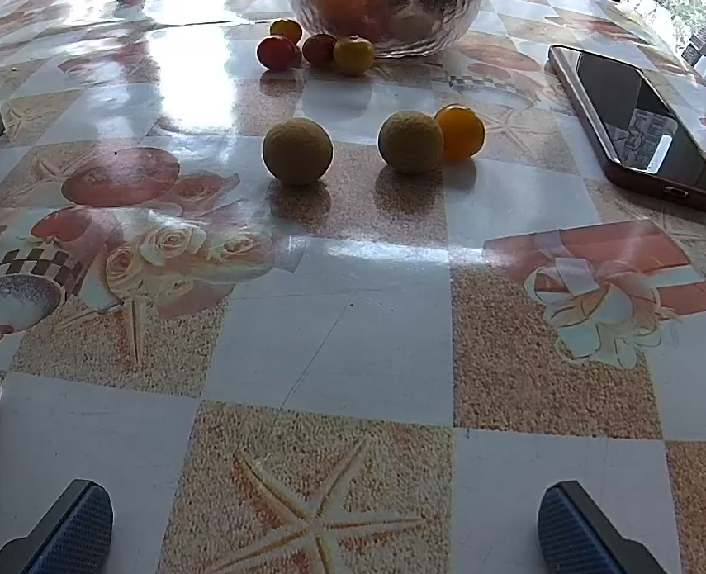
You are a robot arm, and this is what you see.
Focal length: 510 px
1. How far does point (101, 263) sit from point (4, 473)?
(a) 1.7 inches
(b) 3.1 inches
b
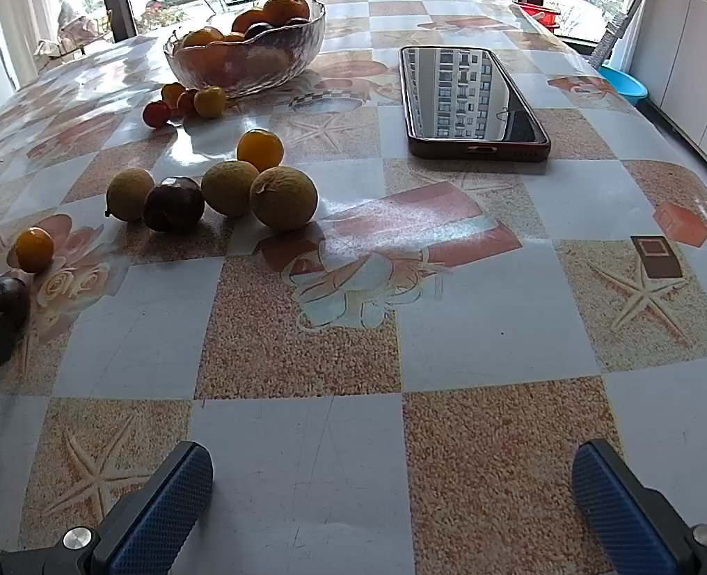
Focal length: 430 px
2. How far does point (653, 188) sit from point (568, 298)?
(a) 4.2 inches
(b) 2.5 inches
a
